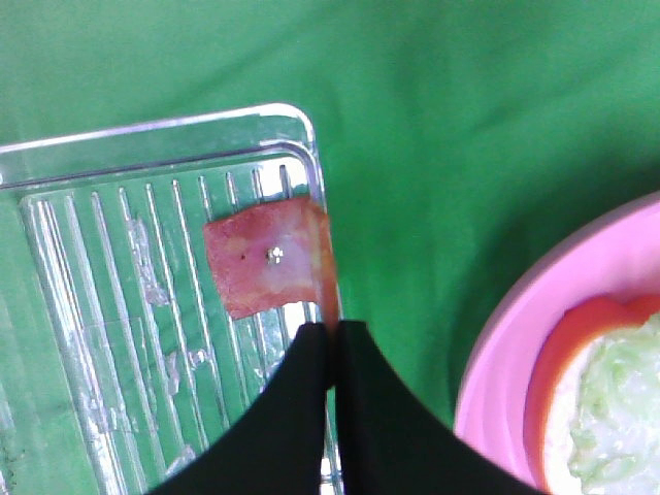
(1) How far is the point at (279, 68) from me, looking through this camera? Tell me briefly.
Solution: The depth is 19.3 centimetres.
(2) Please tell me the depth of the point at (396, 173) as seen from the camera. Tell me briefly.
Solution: Approximately 19.9 centimetres.
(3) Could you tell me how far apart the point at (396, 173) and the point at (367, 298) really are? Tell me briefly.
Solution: I'd say 5.3 centimetres.
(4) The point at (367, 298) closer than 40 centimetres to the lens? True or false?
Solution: true
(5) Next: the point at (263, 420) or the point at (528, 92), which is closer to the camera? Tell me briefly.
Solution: The point at (263, 420) is in front.
